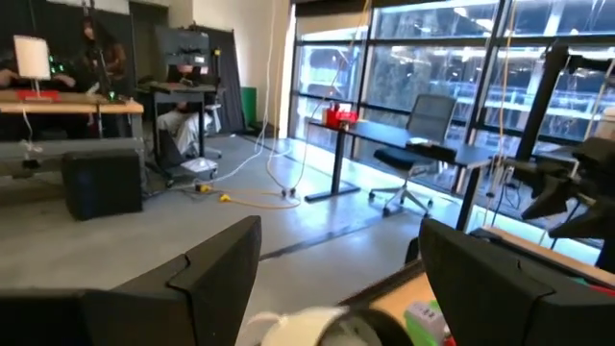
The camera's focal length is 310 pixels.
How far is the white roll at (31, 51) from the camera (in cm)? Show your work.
True size: about 26.9 cm
Edges: (30, 36), (33, 79)
Size in pixels = sqrt((33 - 30)^2 + (79 - 36)^2) = 43 px
Depth = focal length * true size / size in pixels = 310 * 26.9 / 43 = 193.9 cm
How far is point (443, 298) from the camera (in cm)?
9.0
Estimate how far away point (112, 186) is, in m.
2.34
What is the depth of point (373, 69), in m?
4.08
